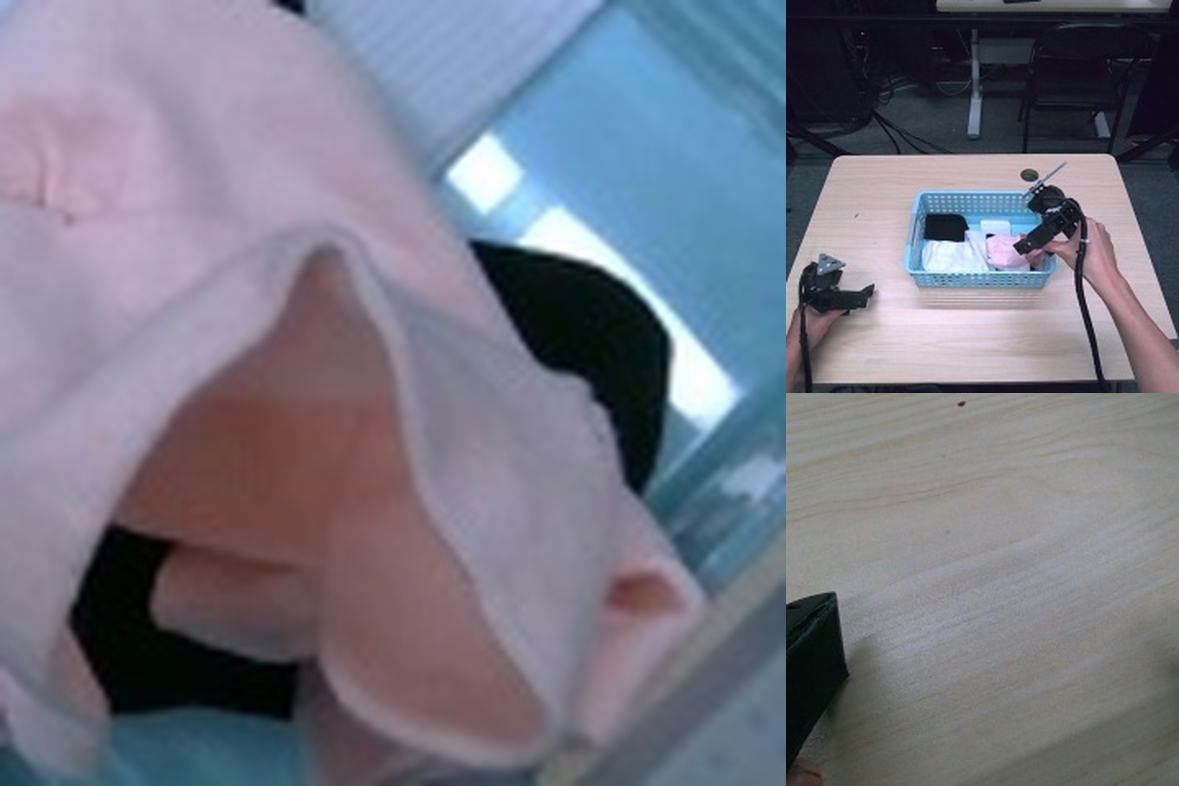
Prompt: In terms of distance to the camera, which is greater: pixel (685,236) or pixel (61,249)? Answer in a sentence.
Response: Pixel (685,236) sits farther back.

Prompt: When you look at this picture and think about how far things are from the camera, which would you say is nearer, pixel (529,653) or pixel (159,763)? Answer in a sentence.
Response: Pixel (529,653) sits closer.

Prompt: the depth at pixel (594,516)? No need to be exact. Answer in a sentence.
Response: That's 17 centimetres.

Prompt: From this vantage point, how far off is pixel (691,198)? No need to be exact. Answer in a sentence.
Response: I'd say 25 centimetres.

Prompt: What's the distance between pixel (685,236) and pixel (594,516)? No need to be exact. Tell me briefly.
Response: Roughly 9 centimetres.

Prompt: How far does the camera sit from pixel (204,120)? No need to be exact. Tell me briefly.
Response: Roughly 20 centimetres.

